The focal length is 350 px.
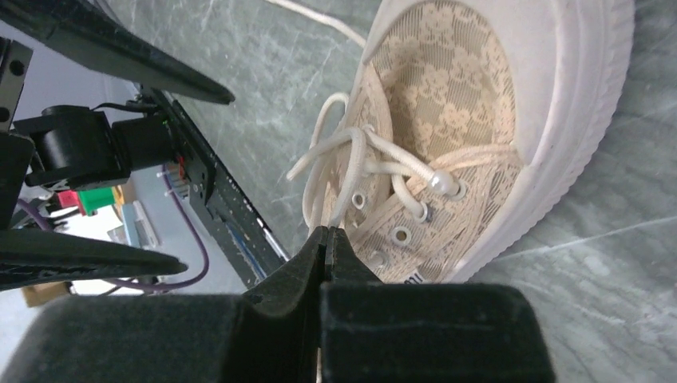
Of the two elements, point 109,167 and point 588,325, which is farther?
point 109,167

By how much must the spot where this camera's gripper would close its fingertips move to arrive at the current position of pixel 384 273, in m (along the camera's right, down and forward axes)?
(0.024, 0.019, 0.008)

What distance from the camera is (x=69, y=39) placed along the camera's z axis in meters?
0.11

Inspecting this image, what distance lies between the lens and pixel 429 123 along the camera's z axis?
150 mm

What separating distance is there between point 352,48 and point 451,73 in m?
0.10

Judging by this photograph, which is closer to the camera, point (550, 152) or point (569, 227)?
point (550, 152)

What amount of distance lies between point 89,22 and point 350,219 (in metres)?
0.12

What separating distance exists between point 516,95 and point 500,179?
1.19 inches

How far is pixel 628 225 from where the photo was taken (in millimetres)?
136

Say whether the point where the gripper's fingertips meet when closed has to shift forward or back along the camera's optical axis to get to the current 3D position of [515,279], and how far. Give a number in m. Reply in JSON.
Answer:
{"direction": "forward", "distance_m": 0.028}

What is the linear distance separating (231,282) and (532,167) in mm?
436

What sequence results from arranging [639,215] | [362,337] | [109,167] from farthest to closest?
[109,167], [639,215], [362,337]

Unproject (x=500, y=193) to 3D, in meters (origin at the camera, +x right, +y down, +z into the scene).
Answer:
(0.056, 0.001, 0.124)

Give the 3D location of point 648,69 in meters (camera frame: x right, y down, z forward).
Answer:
(0.106, -0.042, 0.119)

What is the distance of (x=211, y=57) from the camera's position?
1.103 ft

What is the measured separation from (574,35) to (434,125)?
2.39 inches

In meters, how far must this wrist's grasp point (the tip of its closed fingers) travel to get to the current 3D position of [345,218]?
0.02

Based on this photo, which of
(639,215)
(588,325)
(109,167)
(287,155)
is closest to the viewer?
(639,215)

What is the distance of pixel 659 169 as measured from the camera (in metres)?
0.12

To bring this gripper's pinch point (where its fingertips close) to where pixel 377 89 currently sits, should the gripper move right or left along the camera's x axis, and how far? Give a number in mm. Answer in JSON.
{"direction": "right", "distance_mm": 19}

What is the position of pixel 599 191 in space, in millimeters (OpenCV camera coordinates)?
(104, 1, 140)

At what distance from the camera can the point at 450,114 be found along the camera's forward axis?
141 mm

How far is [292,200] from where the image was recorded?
30.5 centimetres

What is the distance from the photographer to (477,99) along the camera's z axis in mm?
130

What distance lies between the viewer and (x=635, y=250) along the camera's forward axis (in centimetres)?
13.7

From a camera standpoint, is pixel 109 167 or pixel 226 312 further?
pixel 109 167

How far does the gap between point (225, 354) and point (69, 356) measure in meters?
0.01
